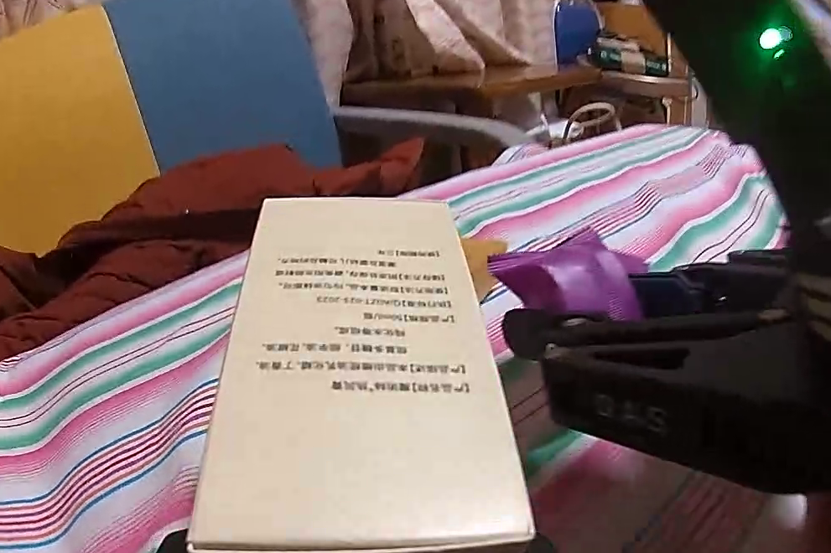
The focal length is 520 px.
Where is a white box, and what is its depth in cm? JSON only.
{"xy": [364, 498], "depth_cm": 7.6}
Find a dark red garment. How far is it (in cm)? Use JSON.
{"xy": [0, 302], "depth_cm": 44.9}
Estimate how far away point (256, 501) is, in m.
0.076
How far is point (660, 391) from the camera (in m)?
0.089
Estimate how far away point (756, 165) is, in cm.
43.3
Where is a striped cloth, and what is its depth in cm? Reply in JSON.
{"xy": [38, 480], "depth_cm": 21.3}
